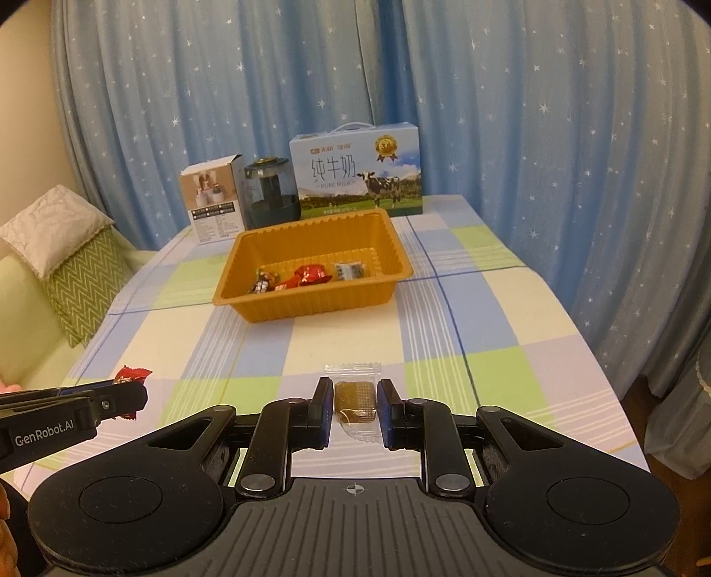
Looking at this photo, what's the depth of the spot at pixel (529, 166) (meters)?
0.76 m
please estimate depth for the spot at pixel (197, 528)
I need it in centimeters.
4 cm
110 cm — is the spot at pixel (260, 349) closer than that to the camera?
yes
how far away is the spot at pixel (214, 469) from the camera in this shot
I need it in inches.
3 in
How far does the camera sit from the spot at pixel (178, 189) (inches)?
45 in
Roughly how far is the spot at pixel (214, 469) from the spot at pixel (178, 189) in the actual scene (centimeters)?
137 cm
